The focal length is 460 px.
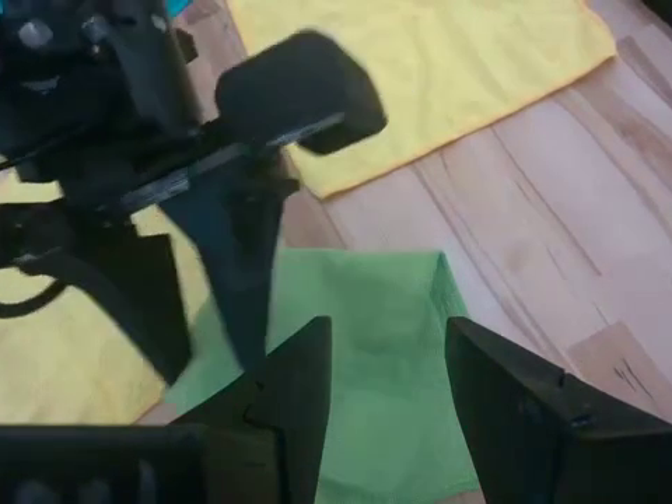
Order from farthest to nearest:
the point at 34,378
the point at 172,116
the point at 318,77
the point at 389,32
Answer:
the point at 389,32
the point at 34,378
the point at 172,116
the point at 318,77

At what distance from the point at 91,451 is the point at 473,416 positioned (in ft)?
0.230

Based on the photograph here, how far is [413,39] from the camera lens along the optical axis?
41.4 centimetres

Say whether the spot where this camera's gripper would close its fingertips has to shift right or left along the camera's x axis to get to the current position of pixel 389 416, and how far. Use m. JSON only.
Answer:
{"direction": "right", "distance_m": 0.024}

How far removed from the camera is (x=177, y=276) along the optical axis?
0.684ft

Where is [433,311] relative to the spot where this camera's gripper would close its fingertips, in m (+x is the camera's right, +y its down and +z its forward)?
(0.058, 0.024, 0.219)

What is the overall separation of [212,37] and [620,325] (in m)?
0.449

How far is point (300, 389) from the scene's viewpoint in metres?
0.070

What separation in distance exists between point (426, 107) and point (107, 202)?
0.956ft

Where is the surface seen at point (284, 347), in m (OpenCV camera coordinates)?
(-0.010, 0.018, 0.086)

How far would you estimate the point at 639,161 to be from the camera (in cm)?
33.6

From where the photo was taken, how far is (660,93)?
13.81 inches

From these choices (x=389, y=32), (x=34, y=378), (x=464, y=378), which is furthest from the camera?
(x=389, y=32)

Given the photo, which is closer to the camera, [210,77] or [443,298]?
[443,298]

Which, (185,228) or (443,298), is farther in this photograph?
(443,298)

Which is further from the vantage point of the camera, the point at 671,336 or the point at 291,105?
the point at 671,336

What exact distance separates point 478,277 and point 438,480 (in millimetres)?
141

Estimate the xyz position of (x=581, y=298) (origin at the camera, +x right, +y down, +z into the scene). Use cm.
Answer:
(17.1, 3.3, 31.2)

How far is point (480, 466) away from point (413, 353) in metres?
0.240

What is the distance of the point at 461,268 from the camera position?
33.6cm

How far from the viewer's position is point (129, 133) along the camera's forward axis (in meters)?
0.156

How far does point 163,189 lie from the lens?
161 millimetres

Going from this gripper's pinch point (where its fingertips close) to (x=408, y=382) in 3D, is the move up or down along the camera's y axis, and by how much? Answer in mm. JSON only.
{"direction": "down", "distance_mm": 72}

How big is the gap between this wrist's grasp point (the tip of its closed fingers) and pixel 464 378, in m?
0.023

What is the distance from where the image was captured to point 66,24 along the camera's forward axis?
12.7cm

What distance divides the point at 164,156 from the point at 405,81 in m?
0.293

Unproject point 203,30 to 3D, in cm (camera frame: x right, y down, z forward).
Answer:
(-13.6, -22.9, 47.1)
